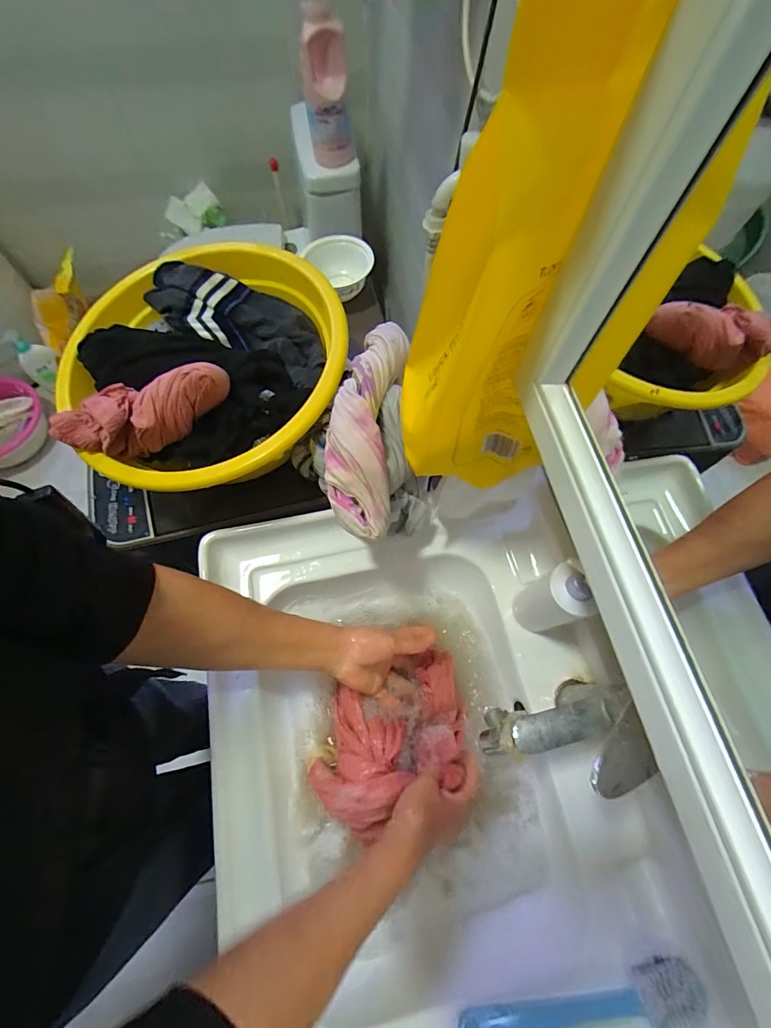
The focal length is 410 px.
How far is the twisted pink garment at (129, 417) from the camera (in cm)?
47.0
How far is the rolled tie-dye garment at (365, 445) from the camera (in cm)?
47.6
